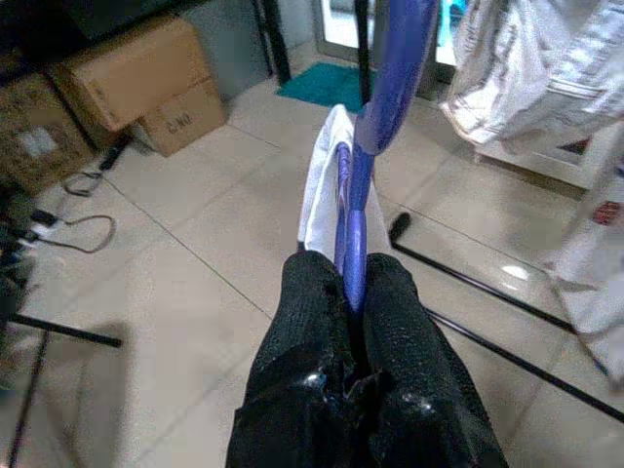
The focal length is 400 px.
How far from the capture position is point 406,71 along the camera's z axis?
6.1cm

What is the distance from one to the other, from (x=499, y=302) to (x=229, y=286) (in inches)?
26.60

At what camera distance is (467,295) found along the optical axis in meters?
0.935

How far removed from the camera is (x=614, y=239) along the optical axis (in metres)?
0.596

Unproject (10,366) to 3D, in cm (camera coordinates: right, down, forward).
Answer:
(-80.1, 36.2, 102.8)

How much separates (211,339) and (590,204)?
32.68 inches

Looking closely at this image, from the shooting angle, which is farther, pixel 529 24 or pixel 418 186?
pixel 418 186

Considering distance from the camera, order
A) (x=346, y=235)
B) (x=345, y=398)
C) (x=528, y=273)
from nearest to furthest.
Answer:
(x=345, y=398) → (x=346, y=235) → (x=528, y=273)

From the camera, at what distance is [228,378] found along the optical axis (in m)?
0.889

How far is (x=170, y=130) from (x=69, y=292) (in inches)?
26.28

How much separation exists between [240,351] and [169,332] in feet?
0.682

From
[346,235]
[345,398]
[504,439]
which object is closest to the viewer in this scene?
[345,398]

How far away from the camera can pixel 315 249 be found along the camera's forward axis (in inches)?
4.55

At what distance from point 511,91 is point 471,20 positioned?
0.438ft

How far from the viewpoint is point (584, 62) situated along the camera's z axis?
0.362 metres

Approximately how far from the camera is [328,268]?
83 mm

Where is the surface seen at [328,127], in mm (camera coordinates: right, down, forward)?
(6, -41, 158)

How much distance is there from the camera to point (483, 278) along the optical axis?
0.956 metres

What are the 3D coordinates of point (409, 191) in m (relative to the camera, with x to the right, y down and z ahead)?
(0.293, -0.115, 1.195)

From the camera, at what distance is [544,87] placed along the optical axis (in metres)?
0.392

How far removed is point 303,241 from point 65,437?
3.421 ft

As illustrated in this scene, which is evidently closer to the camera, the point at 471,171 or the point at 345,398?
the point at 345,398

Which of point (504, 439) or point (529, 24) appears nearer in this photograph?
point (529, 24)
